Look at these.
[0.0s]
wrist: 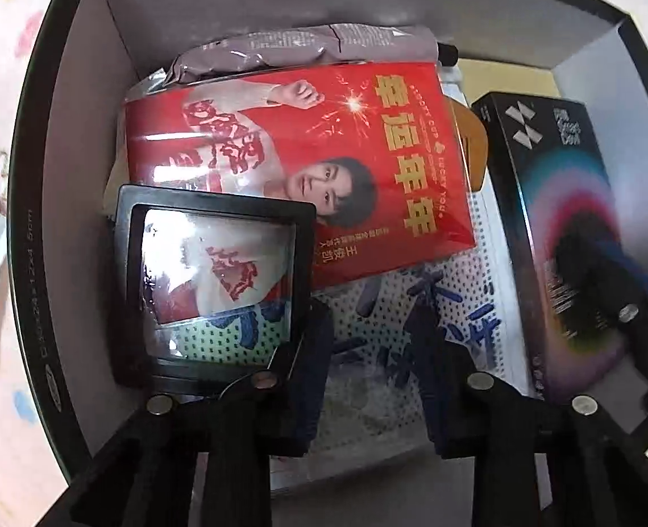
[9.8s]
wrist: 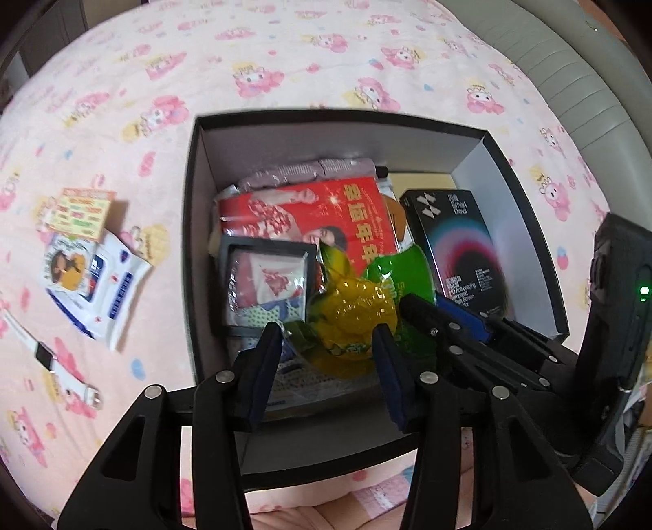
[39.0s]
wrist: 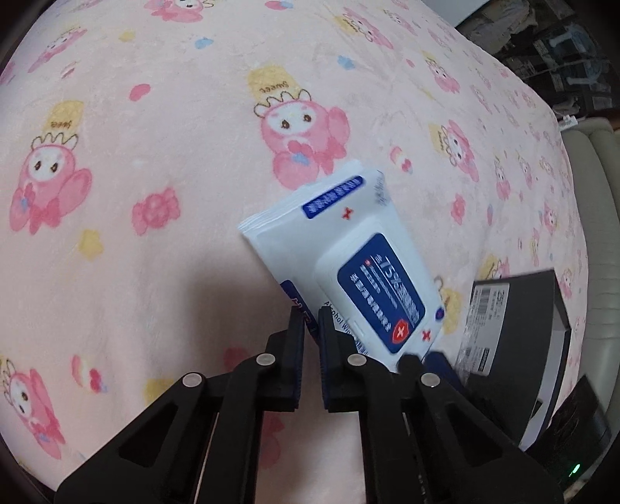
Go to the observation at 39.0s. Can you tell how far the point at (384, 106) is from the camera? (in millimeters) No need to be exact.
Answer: Around 186 mm.
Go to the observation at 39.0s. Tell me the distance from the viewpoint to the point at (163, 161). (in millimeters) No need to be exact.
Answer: Around 115 mm.
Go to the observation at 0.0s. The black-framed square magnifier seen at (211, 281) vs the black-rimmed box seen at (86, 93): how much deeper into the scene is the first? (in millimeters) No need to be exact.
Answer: Around 40 mm.
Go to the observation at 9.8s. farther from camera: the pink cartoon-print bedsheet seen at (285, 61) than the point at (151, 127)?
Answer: Yep.
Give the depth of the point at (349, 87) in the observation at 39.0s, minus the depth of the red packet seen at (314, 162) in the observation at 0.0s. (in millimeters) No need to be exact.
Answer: 43 mm.
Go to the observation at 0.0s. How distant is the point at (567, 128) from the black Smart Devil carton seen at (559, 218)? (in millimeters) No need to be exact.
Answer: Around 63 mm.
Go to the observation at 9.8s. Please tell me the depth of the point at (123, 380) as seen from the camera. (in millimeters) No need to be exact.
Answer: Around 157 mm.
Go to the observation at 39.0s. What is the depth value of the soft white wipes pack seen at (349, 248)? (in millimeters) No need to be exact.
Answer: Around 139 mm.
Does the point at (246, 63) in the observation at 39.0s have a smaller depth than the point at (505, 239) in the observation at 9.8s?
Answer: Yep.
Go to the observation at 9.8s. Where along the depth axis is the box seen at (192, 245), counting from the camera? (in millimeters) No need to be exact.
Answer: Around 126 mm.
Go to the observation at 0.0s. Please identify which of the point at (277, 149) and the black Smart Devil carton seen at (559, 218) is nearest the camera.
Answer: The point at (277, 149).
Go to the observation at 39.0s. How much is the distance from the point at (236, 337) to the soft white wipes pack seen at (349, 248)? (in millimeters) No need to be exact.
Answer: Around 82 mm.
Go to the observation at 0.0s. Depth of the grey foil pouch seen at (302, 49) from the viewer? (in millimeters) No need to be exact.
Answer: Around 126 mm.
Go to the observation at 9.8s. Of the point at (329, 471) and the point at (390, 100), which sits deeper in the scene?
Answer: The point at (390, 100).
